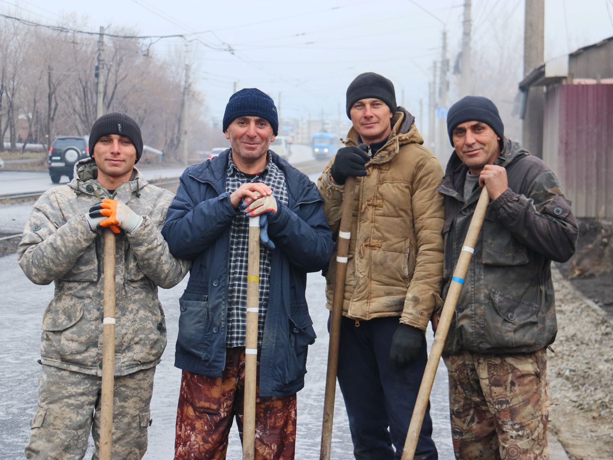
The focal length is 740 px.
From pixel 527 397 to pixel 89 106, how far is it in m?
35.4

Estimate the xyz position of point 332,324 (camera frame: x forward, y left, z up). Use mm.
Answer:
(3181, -114, -407)

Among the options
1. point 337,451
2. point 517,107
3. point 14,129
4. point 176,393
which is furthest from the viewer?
point 517,107

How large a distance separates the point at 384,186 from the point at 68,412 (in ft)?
5.21

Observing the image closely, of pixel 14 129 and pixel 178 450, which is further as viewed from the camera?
pixel 14 129

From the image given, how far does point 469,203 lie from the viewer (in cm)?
297

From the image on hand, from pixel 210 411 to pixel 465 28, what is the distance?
964 inches

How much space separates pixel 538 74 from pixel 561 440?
26.5 ft

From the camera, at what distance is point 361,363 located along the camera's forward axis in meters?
3.29

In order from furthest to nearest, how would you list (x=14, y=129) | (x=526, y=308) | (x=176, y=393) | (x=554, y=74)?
1. (x=14, y=129)
2. (x=554, y=74)
3. (x=176, y=393)
4. (x=526, y=308)

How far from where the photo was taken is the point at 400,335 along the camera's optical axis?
3.00m

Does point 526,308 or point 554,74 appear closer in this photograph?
point 526,308

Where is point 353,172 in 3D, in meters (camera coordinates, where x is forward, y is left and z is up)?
(3.06, -0.19, 0.24)

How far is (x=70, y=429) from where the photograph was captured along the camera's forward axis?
9.53ft

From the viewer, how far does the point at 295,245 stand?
2956 millimetres

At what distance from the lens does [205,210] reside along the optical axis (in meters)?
2.92

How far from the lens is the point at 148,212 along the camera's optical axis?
10.2ft

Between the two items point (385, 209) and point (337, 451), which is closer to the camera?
point (385, 209)

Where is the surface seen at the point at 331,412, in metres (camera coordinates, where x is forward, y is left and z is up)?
(3.20, -0.11, -0.79)

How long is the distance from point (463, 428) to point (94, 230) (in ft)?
5.61

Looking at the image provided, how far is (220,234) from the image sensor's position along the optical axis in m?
2.99

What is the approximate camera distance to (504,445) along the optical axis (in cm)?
288

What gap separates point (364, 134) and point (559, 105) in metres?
8.73
